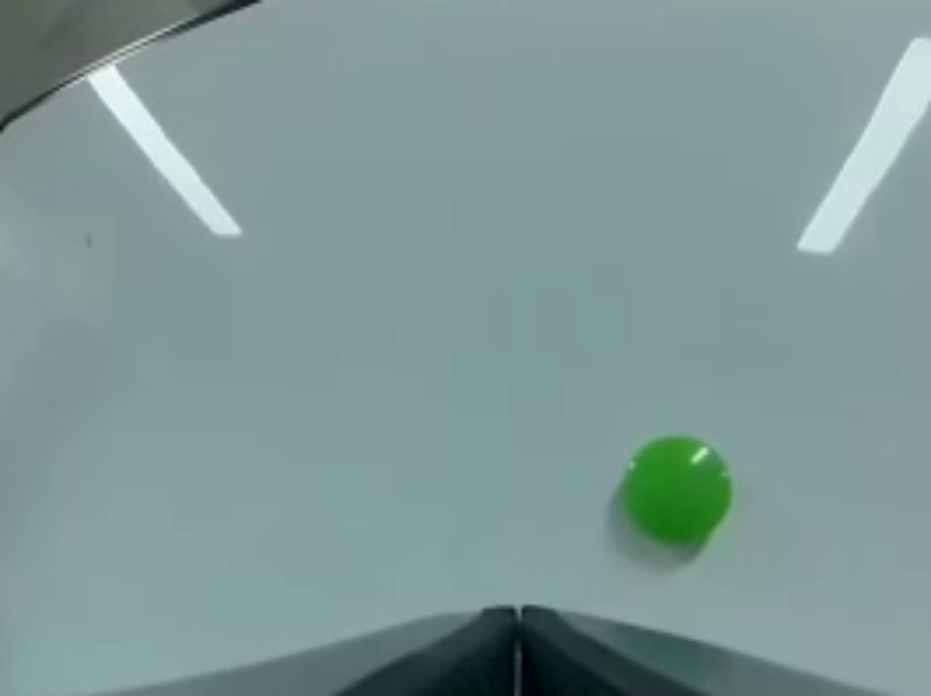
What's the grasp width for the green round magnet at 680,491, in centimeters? 3.1 centimeters
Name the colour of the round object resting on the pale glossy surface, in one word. Green
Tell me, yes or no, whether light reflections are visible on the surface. Yes, they are visible.
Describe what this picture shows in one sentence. A small, shiny green round object sits on a glossy pale grey-white surface that reflects two bright strips of light, with the dark tips of a gripper at the bottom edge.
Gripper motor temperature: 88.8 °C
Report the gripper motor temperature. 88.8 °C
